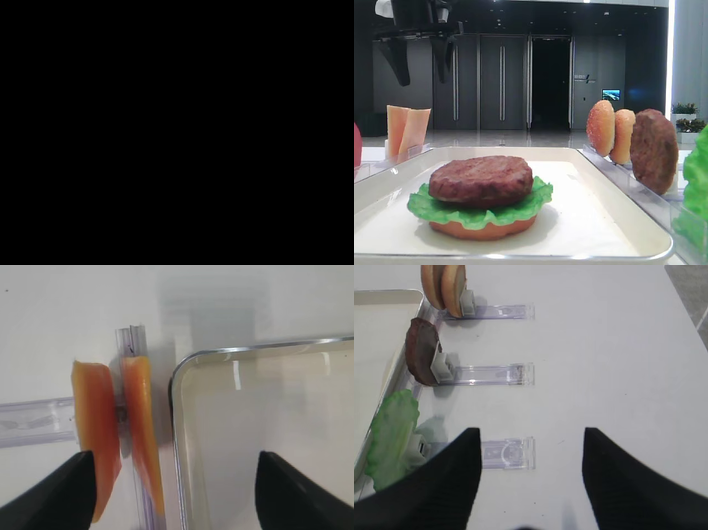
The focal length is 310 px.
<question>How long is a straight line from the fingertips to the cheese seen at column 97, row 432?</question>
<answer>about 6.6 centimeters</answer>
